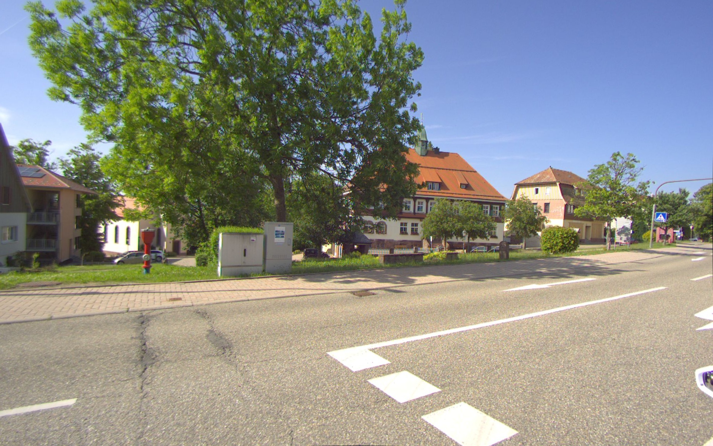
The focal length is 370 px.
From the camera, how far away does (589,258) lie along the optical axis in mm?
16655

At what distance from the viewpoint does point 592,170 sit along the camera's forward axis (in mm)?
27080

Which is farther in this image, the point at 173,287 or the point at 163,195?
the point at 163,195

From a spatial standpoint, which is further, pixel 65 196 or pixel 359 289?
pixel 65 196

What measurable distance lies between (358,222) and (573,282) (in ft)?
25.9

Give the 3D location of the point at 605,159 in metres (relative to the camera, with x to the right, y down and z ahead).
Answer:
(17.04, -4.39, 25.31)

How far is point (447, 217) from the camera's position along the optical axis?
50.6 meters

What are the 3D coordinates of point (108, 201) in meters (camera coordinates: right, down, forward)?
(-44.59, -4.09, 65.13)

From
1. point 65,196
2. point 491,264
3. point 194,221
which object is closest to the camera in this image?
point 491,264

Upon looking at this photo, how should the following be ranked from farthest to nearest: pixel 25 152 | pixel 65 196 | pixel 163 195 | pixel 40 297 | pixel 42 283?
pixel 25 152
pixel 65 196
pixel 163 195
pixel 42 283
pixel 40 297

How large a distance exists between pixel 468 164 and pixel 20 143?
79.4 meters

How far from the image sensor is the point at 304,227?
44999mm

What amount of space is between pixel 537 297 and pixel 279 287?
5.39 m

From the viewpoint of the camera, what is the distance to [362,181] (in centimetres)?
1136

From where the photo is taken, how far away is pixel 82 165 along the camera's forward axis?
6873cm

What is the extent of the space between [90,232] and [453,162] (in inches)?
2683

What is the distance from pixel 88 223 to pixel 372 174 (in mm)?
75778

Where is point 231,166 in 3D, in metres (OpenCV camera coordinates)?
(-3.21, -1.44, 9.24)

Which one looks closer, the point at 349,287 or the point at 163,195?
the point at 349,287

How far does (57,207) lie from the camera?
1870 inches

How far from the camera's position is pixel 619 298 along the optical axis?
754cm

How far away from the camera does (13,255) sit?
30.6 meters

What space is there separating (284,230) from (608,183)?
23.5 metres
